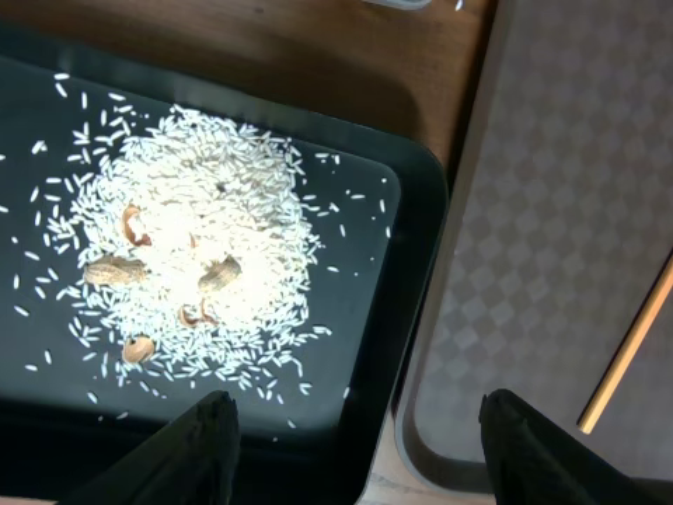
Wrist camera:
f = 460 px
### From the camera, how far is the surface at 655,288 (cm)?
26.3 cm.

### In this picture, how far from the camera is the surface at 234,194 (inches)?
Its depth is about 8.5 in.

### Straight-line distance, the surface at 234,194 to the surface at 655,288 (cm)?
Just about 24.8 cm.

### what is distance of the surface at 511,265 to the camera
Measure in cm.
It's roughly 24.7 cm from the lens.

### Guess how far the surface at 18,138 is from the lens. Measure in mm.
About 206 mm from the camera.

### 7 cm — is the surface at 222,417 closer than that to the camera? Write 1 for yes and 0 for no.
0

